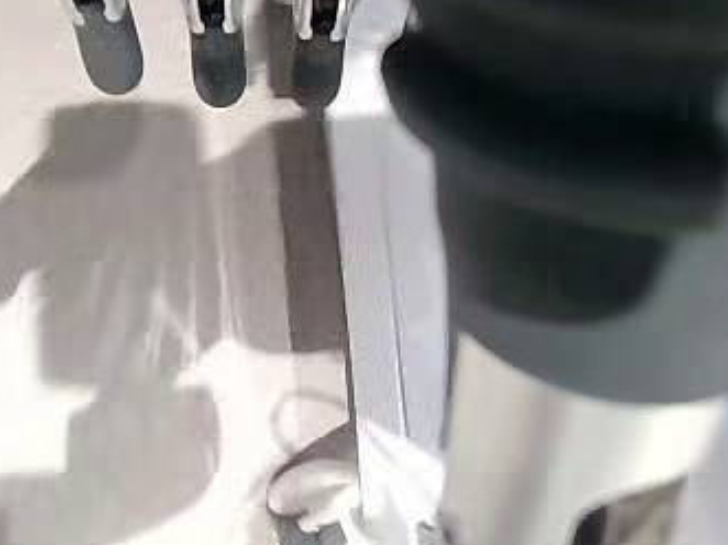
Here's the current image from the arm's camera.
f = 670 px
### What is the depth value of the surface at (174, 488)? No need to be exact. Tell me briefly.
Approximately 68 centimetres.

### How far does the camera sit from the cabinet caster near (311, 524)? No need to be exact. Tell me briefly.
Around 63 centimetres.

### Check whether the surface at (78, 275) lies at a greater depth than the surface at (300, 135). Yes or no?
No.

